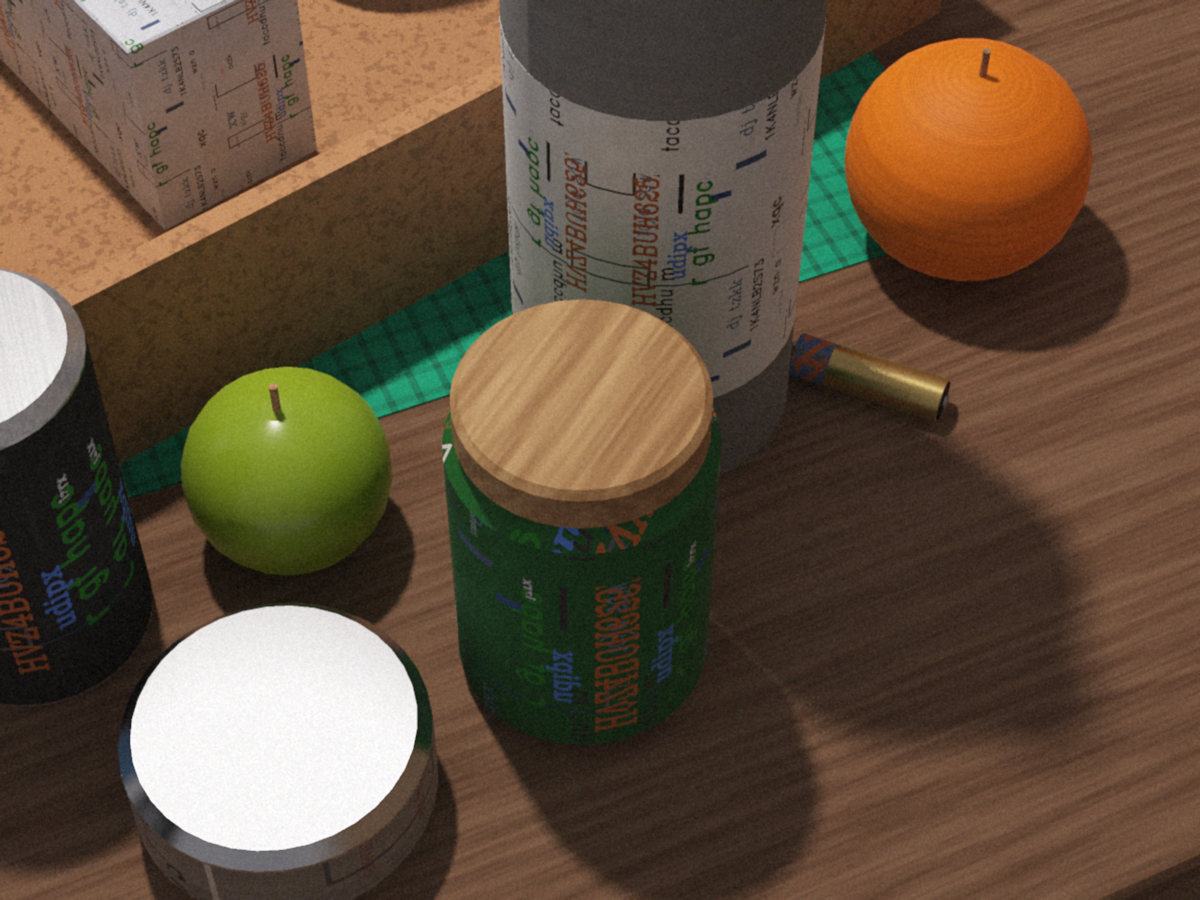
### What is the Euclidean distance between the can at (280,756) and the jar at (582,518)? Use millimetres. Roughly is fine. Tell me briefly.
112 millimetres

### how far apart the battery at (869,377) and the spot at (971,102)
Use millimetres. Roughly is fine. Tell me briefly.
The distance is about 92 millimetres.

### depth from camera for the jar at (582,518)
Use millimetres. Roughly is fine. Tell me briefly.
560 millimetres, roughly.

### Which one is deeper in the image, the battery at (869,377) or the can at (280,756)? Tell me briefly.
The battery, by depth.

